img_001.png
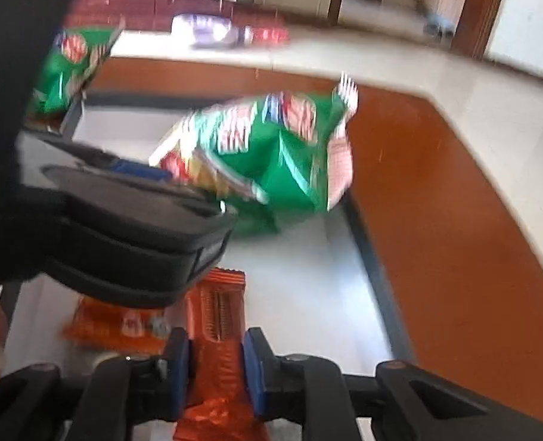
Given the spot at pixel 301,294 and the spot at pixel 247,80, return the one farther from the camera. spot at pixel 247,80
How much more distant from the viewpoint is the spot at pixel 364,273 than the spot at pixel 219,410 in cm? 11.9
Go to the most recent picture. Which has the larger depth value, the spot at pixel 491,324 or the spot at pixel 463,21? spot at pixel 463,21
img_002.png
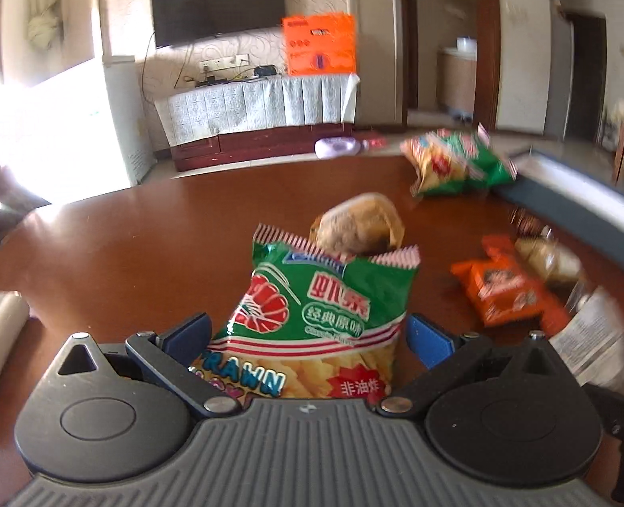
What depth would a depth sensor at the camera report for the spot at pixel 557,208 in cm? 26.4
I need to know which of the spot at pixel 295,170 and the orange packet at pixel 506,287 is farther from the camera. spot at pixel 295,170
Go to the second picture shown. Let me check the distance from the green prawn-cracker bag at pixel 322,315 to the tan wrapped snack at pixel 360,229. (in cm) 10.8
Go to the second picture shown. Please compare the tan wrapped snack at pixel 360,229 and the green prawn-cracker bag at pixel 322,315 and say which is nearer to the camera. green prawn-cracker bag
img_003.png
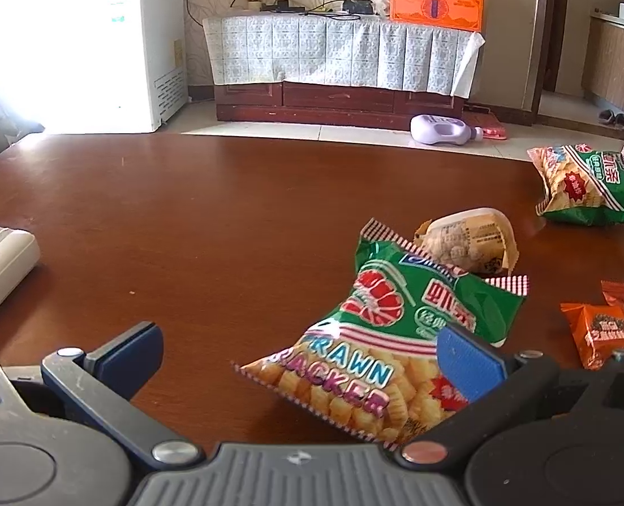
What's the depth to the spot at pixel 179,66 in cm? 194.4
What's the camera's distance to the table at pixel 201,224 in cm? 34.9
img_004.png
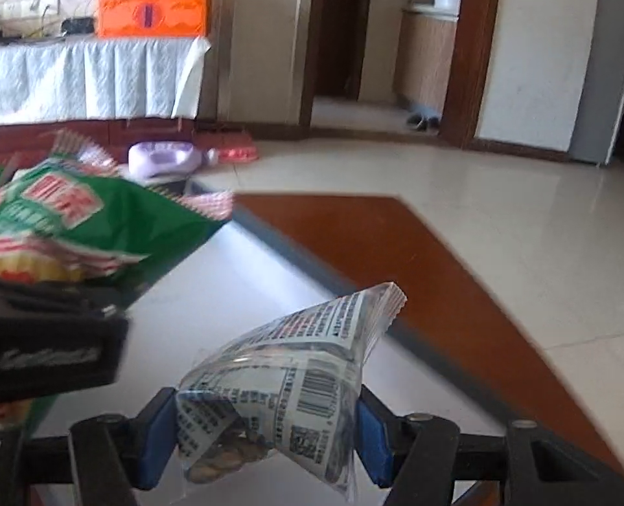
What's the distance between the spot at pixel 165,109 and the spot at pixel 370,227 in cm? 150.3
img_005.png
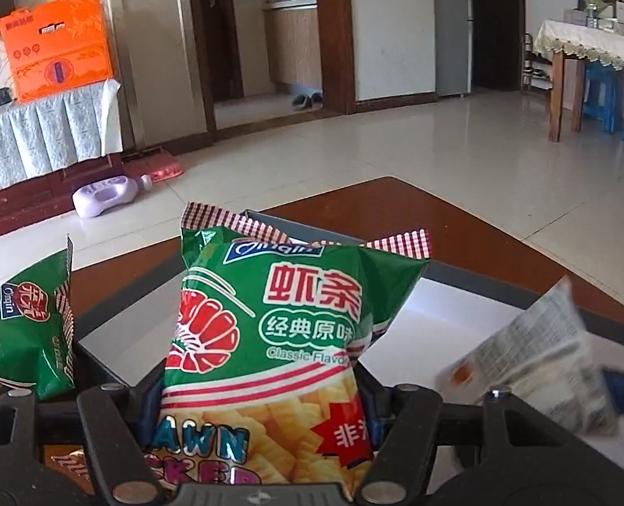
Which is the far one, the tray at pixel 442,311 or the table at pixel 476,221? table
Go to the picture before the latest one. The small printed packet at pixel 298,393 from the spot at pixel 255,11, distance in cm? 218.5
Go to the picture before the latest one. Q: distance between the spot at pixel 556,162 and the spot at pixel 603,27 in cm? 103.1
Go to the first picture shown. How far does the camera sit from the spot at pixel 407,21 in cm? 281.9
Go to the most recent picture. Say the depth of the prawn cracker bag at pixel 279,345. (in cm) 10.5
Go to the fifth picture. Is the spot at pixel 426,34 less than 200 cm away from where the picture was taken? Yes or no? No.
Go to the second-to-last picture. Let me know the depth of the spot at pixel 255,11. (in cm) 196.8
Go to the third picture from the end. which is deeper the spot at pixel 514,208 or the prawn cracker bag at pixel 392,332 spot at pixel 514,208
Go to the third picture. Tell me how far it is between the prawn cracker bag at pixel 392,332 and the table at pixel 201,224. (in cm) 21.4
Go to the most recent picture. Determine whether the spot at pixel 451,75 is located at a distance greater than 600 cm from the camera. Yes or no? No.
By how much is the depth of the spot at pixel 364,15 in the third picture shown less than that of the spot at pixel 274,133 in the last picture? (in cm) 61.7
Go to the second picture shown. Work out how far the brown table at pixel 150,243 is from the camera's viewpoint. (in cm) 28.9
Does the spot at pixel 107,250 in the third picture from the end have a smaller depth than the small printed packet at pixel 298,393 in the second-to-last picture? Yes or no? No.
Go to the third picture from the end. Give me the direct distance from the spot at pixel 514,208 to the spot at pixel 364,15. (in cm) 171.3
